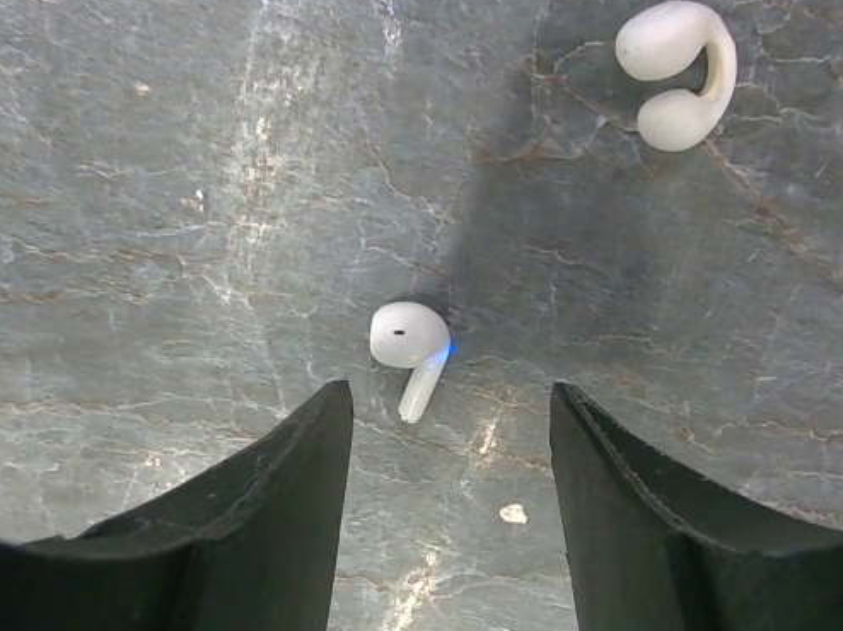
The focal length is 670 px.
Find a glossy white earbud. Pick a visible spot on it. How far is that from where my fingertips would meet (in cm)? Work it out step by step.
Where the fingertips would meet: at (450, 399), depth ≈ 14.9 cm
Glossy white earbud: at (661, 40), depth ≈ 12.2 cm
Forward = object depth - fingertip depth = 12.2 - 14.9 = -2.7 cm
Right of the fingertips ≈ 3.9 cm
Down from the fingertips ≈ -7.0 cm
Total distance = √(forward² + right² + down²) = √((-2.7)² + 3.9² + (-7.0)²) = 8.5 cm
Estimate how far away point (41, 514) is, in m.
0.188
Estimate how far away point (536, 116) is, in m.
0.142
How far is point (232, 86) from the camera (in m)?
0.144
